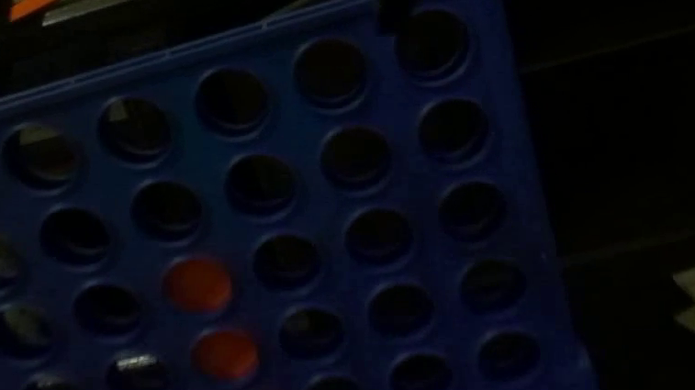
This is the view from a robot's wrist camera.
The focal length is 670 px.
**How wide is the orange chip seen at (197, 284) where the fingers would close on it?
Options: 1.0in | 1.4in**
1.0in

